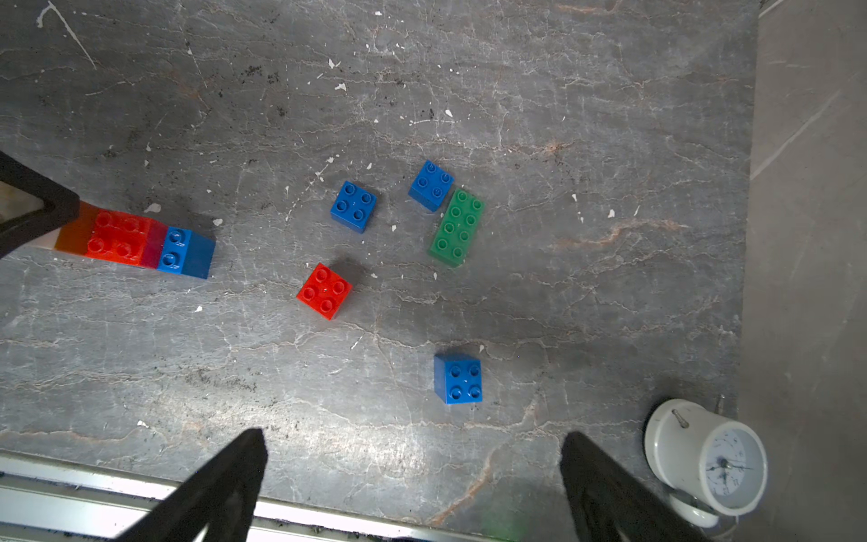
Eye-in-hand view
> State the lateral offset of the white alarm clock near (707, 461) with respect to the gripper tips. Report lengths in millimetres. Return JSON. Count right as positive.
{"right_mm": 256}
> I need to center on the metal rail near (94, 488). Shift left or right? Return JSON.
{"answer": "left"}
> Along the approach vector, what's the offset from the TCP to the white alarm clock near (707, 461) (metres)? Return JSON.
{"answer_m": 0.110}
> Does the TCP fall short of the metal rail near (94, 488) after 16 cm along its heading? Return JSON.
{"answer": false}
